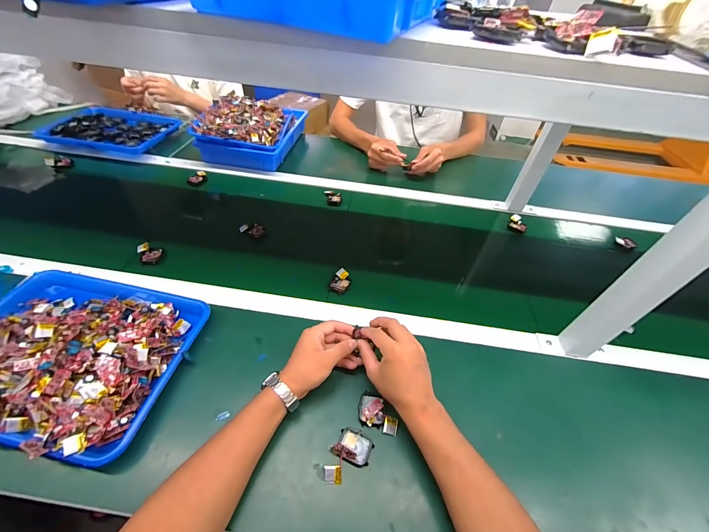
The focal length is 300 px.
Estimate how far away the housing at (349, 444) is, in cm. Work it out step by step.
Edge pixels: (330, 445), (367, 464)
Real span ≈ 5.6 cm
Apparent span = √((367 − 330)² + (464 − 445)²) = 42 px
Distance = focal length × real span / apparent span = 300 × 5.6 / 42 = 40.0 cm
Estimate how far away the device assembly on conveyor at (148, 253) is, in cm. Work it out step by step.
Edge pixels: (136, 252), (163, 252)
Real span ≈ 5.6 cm
Apparent span = 163 − 136 = 27 px
Distance = focal length × real span / apparent span = 300 × 5.6 / 27 = 62.2 cm
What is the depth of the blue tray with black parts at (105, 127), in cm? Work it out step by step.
Edge pixels: (33, 136), (178, 121)
Real span ≈ 46.3 cm
Apparent span = √((178 − 33)² + (136 − 121)²) = 146 px
Distance = focal length × real span / apparent span = 300 × 46.3 / 146 = 95.1 cm
